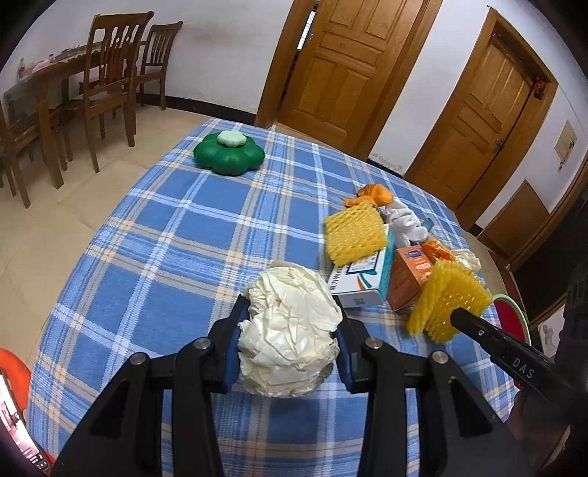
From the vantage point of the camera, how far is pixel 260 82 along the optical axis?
1.46 m

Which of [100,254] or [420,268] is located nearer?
[100,254]

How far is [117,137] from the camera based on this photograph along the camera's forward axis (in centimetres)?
120.5

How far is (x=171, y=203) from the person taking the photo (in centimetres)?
21.0

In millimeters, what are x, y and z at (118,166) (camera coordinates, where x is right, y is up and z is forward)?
(-1057, 465, 1020)

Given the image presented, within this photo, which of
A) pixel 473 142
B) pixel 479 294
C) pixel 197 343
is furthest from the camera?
pixel 473 142

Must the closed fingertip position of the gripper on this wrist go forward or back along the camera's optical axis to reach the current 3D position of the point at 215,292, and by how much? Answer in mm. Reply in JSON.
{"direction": "forward", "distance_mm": 36}

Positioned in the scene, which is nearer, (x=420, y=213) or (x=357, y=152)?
(x=420, y=213)

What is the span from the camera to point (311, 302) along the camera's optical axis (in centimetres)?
9.4

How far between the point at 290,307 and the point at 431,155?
2212mm

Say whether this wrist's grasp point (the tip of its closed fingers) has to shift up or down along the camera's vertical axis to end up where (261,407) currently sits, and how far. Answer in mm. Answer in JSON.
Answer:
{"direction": "down", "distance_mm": 74}

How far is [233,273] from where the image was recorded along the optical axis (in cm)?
18.3

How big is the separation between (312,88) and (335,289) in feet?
6.69

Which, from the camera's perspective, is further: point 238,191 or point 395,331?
point 238,191

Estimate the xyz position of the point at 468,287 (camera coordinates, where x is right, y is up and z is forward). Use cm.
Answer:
(15.1, -3.8, 14.7)

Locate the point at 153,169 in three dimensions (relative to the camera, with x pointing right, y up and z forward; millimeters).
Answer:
(-174, 93, 236)

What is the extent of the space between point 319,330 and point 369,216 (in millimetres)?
162

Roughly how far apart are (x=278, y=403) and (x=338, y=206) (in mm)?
241

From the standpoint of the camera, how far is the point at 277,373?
77mm

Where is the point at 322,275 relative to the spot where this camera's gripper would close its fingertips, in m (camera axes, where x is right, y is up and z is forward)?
(0.029, 0.004, 0.078)

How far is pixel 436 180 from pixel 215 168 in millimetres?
2260

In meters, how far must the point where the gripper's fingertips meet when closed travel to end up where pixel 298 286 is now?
0.03

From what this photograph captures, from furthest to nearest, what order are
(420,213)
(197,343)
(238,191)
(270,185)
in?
(420,213)
(270,185)
(238,191)
(197,343)

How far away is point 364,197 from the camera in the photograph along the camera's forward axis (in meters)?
0.29

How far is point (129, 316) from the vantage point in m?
0.13

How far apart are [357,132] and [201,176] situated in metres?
1.87

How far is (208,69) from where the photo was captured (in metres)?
1.41
